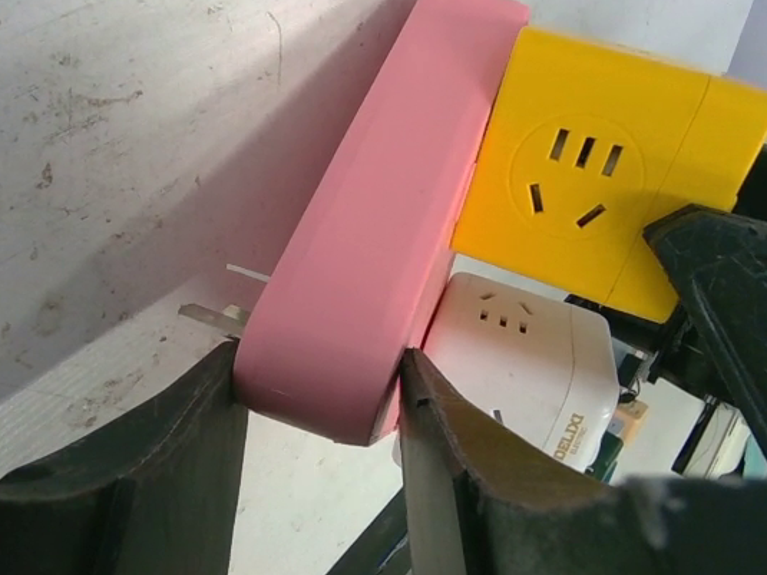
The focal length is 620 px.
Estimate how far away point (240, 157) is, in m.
0.160
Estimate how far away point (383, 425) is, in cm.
13.5
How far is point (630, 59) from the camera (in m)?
0.140
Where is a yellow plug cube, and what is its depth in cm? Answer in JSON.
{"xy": [601, 167], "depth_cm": 14.6}
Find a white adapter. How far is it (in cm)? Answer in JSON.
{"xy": [522, 352], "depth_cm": 18.3}
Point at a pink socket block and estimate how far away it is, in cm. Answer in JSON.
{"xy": [373, 237], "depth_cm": 13.4}
